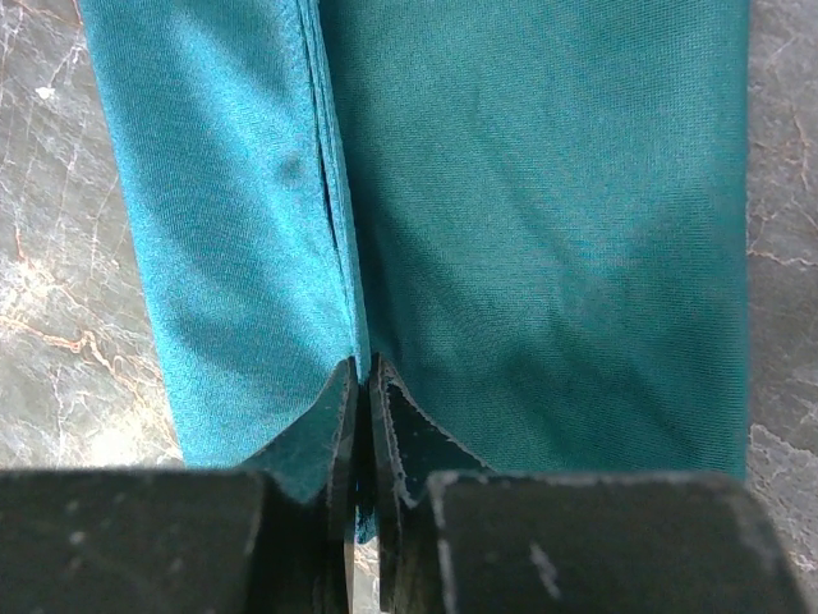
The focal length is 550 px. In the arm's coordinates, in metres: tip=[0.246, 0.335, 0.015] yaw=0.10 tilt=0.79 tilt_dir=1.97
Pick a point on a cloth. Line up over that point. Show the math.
Cloth: at (515, 246)
Where the gripper would land: (369, 368)
Gap right in the picture ≈ 0.038 m
Gap up in the picture ≈ 0.033 m
Picture right, in the arm's axes = (cos(yaw), sin(yaw)) = (cos(0.10), sin(0.10)) = (0.995, 0.100)
Picture up, in the arm's axes = (-sin(yaw), cos(yaw)) = (-0.100, 0.995)
Move = gap right × picture right + gap up × picture up = 0.038 × (0.995, 0.100) + 0.033 × (-0.100, 0.995) = (0.035, 0.037) m
Target = tip + move = (0.246, 0.335) + (0.035, 0.037) = (0.281, 0.372) m
Distance to move = √(0.035² + 0.037²) = 0.051 m
Lined up before the move (within 0.02 m)? 0.051 ≥ 0.02, so no
